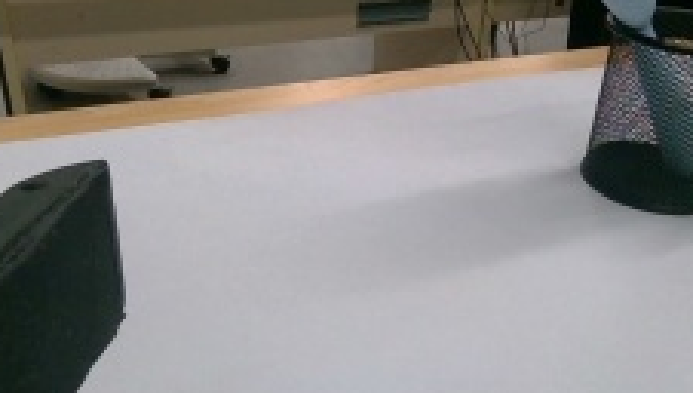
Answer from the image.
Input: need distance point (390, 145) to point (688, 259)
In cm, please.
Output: 18.7
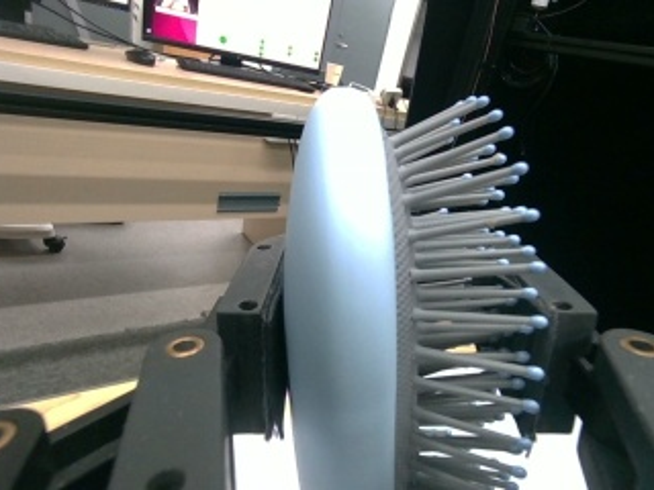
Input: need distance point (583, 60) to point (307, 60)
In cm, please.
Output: 90.4
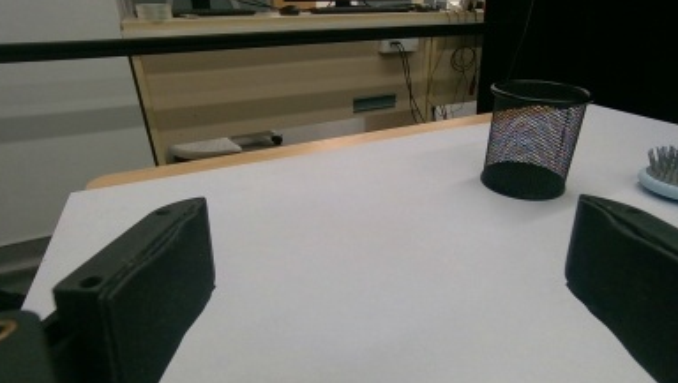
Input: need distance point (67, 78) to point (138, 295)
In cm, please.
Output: 140.2
